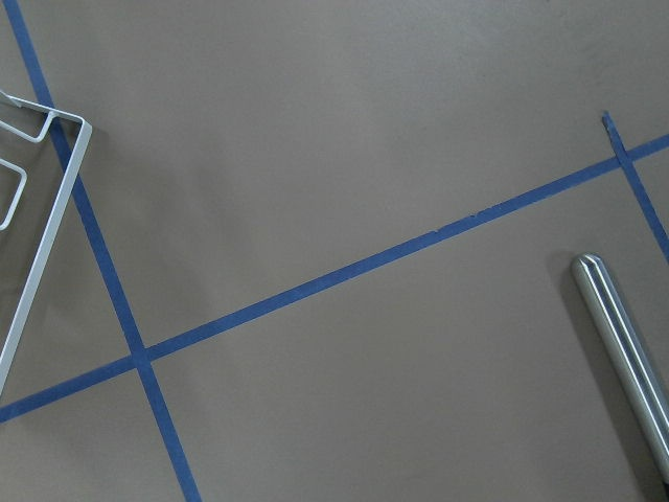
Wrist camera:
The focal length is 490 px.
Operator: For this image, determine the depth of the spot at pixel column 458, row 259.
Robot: 14.6 in
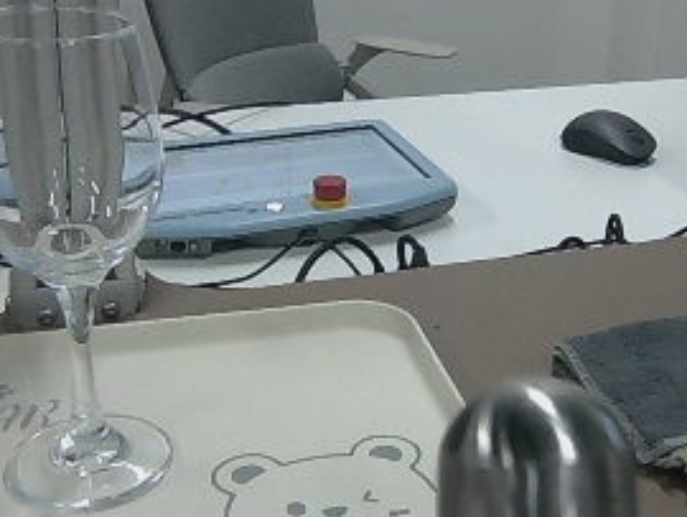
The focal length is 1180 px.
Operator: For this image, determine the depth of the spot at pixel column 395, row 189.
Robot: 41.8 in
